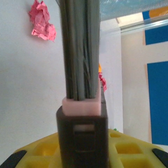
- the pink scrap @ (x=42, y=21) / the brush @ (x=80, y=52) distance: 19.6 cm.
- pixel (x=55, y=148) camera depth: 7.5 cm.
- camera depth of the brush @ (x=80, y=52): 5.2 cm.
